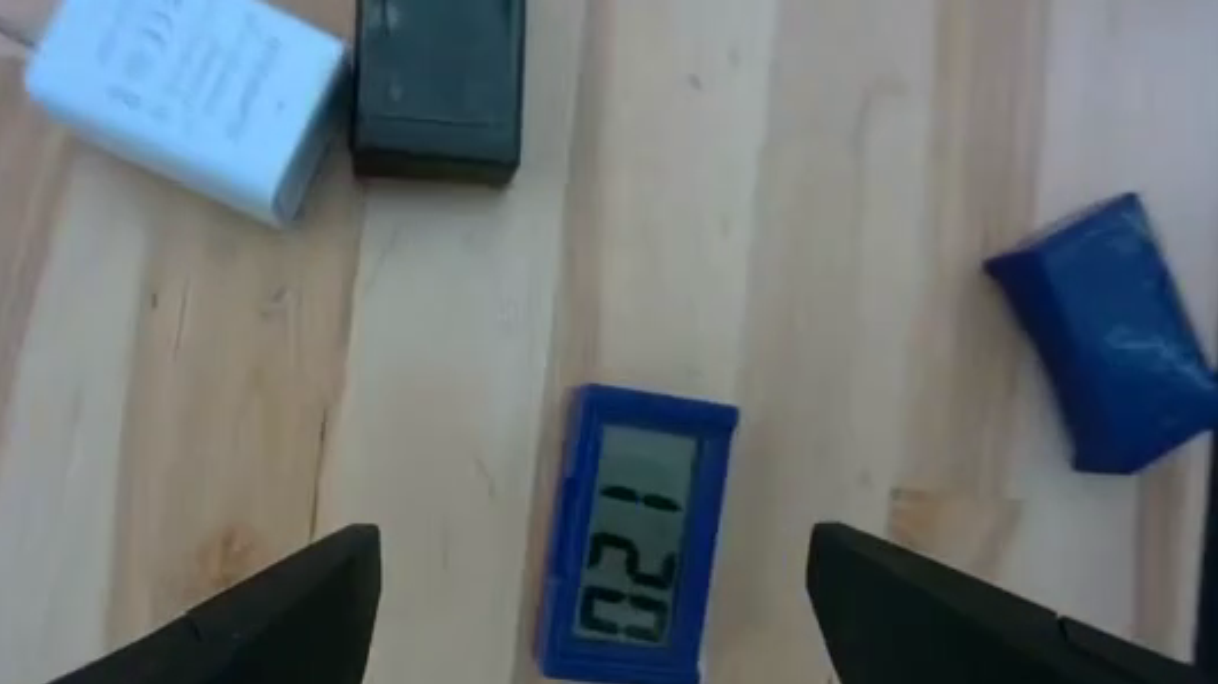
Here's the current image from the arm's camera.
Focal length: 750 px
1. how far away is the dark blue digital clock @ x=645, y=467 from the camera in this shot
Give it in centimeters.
15.1
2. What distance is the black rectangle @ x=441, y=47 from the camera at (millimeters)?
142
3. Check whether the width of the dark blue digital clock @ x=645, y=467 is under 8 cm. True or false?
true
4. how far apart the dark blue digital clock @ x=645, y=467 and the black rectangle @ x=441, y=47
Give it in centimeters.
9.1
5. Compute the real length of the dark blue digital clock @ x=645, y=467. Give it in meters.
0.058
